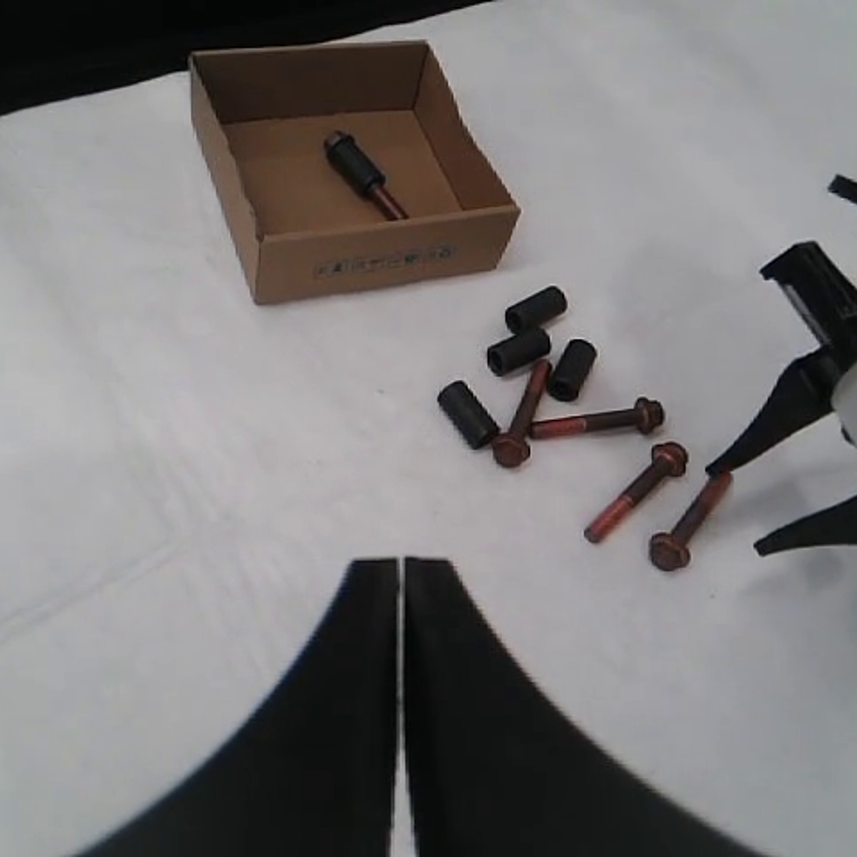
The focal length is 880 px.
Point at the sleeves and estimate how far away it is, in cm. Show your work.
Position in the image: (534, 309)
Edge pixels: (508, 324), (565, 295)
Size in the image = √((565 - 508)² + (324 - 295)²) = 64 px
True size ≈ 3.6 cm
Depth = focal length × true size / size in the image = 880 × 3.6 / 64 = 49.5 cm
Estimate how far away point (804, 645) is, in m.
0.423
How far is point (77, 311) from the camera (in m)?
0.451
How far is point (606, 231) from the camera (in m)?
0.552
